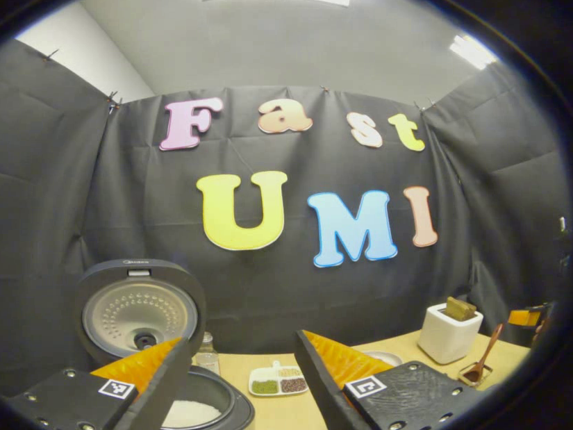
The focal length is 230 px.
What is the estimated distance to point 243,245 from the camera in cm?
82.2

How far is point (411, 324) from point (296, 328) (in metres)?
0.616

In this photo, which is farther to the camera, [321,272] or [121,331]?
[321,272]

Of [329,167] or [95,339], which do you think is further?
[329,167]

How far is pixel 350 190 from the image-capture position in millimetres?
942

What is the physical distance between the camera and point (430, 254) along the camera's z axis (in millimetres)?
942

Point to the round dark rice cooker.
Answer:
(208, 419)

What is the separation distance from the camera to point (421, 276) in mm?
910

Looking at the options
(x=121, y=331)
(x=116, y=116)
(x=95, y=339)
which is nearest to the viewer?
(x=95, y=339)

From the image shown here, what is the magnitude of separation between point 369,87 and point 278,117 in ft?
6.633

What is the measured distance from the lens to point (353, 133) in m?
1.024

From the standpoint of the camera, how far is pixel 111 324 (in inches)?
9.92

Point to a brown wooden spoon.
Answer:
(480, 365)

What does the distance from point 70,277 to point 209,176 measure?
29.85 inches

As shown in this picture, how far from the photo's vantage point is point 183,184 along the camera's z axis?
855 millimetres

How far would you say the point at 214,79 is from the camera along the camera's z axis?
2130mm

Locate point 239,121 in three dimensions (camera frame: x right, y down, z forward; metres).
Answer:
(-0.207, -0.524, 0.988)

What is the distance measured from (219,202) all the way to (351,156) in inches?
25.34

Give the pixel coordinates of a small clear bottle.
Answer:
[208, 352]

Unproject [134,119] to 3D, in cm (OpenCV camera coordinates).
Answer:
(-79.3, -62.5, 90.0)
